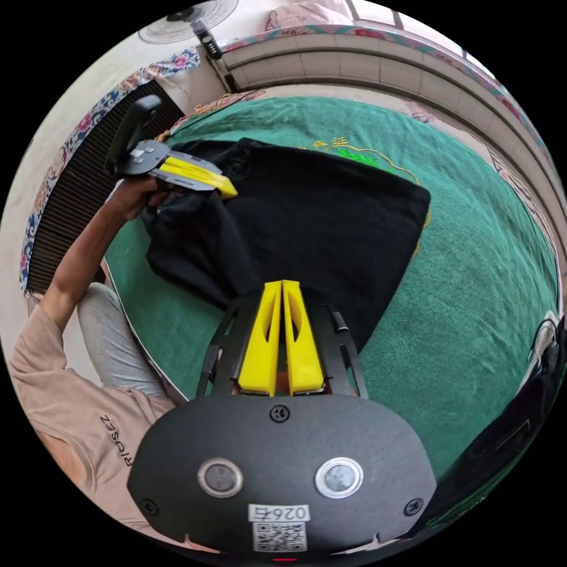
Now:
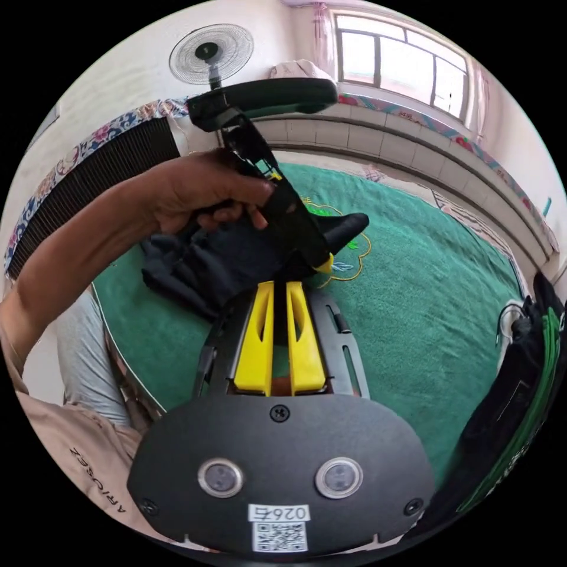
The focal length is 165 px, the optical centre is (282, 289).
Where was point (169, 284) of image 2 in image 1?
[177, 271]
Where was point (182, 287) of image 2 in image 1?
[191, 274]
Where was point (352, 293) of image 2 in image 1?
[404, 285]
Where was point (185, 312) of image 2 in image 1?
[199, 302]
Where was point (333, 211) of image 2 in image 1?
[378, 158]
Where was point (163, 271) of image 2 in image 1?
[171, 259]
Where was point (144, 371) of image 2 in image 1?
[169, 365]
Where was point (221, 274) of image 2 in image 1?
[233, 256]
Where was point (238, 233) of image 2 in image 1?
[251, 195]
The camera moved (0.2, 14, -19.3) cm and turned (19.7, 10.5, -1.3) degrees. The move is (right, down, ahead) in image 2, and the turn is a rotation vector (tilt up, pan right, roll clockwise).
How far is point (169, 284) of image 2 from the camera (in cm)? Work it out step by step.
In image 1: (177, 271)
Lens distortion: too large to triangulate
Depth by eye ~ 73.0 cm
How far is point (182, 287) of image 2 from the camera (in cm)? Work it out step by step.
In image 1: (191, 274)
Lens distortion: too large to triangulate
Depth by eye ~ 73.1 cm
